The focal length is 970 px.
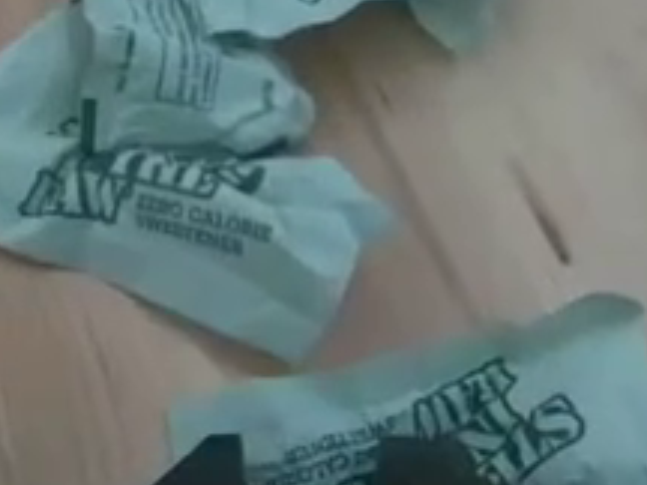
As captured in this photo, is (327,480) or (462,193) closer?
(327,480)

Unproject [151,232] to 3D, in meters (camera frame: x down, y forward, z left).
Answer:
(-0.001, 0.119, 0.021)

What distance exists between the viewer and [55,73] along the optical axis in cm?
12.6

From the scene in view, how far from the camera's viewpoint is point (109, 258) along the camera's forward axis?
11.9cm

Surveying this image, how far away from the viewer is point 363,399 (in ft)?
0.38

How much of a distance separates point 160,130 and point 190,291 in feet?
0.07

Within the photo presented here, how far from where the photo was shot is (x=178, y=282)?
11.9cm

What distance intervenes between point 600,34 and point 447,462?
83mm

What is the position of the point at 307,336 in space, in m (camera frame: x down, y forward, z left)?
(0.011, 0.117, 0.002)

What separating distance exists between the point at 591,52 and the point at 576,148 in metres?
0.02

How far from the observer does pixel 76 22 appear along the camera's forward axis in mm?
128

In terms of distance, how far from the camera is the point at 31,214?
0.12 meters

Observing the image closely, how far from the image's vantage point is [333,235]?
11.8 cm

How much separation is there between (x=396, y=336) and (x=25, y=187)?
0.05 metres

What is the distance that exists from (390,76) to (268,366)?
1.94 inches

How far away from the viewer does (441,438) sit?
10.8 centimetres

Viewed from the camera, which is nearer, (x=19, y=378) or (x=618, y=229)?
(x=19, y=378)

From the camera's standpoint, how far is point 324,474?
0.358ft

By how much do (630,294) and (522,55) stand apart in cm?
4.0

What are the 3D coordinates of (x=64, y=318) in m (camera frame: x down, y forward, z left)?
(0.009, 0.116, 0.032)
